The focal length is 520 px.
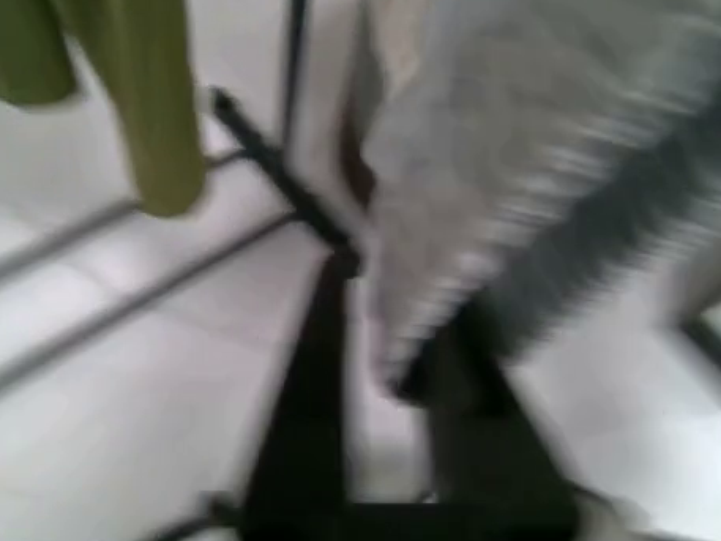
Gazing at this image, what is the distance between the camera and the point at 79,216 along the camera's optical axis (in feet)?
2.36

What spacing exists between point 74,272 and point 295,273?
1.003ft

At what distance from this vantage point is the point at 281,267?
0.75 meters

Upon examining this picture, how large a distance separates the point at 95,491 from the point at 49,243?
1.120 feet

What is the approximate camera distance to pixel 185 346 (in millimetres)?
679

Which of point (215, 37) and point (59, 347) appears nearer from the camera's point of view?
point (59, 347)

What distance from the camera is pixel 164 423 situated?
63.4cm

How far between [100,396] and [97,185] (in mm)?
318

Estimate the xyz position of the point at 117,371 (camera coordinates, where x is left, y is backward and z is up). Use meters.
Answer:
(0.315, -0.646, -0.131)

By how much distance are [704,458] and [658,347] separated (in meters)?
0.16

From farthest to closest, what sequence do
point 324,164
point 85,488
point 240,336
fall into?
1. point 324,164
2. point 240,336
3. point 85,488

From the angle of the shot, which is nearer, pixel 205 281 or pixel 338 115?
pixel 205 281

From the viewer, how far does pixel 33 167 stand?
744 mm

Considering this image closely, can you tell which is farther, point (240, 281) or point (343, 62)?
point (343, 62)

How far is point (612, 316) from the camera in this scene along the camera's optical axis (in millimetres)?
804

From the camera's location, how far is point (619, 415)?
2.401ft

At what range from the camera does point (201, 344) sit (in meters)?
0.68

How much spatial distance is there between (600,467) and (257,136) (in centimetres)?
69.2

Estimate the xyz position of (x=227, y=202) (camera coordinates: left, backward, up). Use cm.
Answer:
(20.2, -77.3, 10.3)

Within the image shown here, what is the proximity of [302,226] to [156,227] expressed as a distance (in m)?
0.21

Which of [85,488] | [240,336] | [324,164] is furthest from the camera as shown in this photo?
[324,164]

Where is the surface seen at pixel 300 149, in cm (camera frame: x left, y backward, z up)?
(9.9, -83.8, 19.9)

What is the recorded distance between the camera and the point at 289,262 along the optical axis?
0.76m
